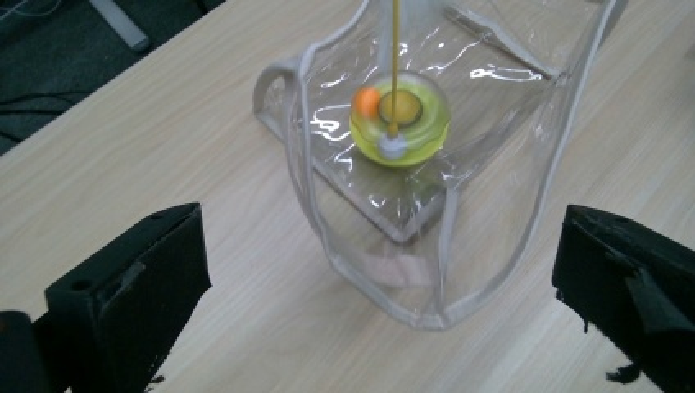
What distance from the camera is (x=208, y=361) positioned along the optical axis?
289mm

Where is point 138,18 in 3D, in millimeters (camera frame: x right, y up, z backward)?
(-795, 677, -1340)

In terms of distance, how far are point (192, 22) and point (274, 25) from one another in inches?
43.87

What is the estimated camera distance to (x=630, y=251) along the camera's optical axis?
68 millimetres

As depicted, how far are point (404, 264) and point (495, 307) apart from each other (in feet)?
0.27

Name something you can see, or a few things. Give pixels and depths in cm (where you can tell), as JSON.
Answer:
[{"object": "thin yellow cord", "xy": [394, 56]}, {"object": "round yellow-green toy disc", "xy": [402, 123], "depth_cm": 29.8}, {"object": "small orange ball", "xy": [366, 100], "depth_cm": 30.2}]

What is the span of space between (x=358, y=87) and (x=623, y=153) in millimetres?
266

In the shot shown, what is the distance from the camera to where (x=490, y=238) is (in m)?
0.31

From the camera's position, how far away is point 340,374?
0.922 feet

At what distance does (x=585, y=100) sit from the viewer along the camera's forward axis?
358 mm

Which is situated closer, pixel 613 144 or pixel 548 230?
pixel 548 230

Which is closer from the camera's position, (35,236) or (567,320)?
(567,320)

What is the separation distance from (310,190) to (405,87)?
16.8 cm

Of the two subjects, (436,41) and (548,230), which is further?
(436,41)

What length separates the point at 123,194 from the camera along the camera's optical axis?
1.155ft

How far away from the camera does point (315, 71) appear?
0.39 metres

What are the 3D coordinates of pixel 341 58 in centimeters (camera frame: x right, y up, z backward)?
(-0.7, 15.4, -39.5)

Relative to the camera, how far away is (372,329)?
291 mm
